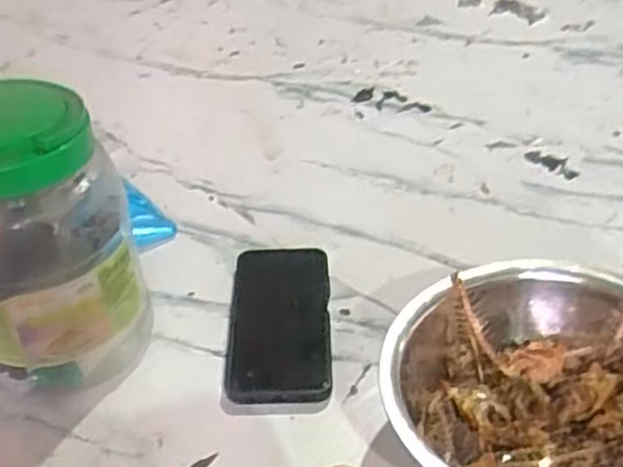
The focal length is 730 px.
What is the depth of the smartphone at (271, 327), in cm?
58.7
